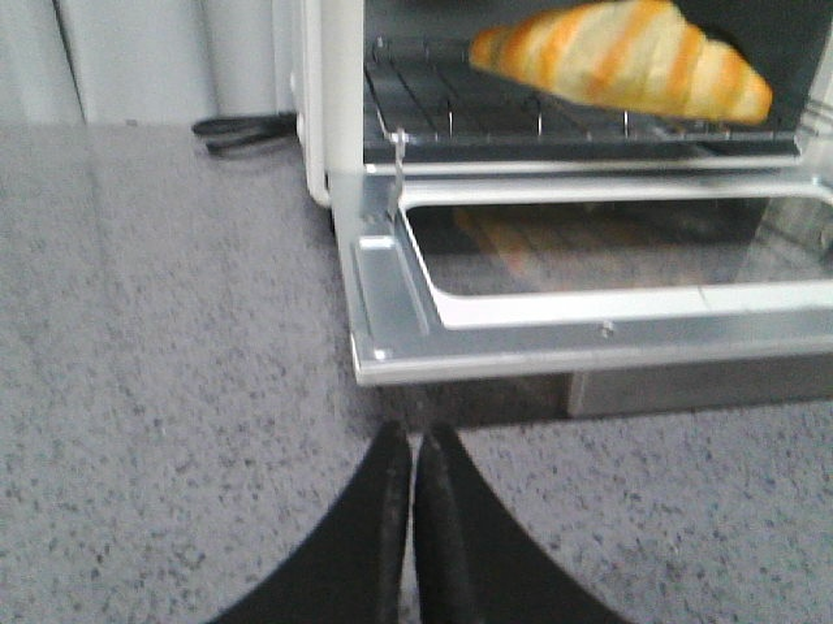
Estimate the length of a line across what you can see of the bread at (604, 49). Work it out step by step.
Real size ≈ 14.2 cm
Opposite edges: (477, 35), (751, 67)
Size in pixels = √((751 - 477)² + (67 - 35)²) = 276 px
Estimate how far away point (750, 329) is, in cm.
21.2
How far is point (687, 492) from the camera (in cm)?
19.1
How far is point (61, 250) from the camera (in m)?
0.337
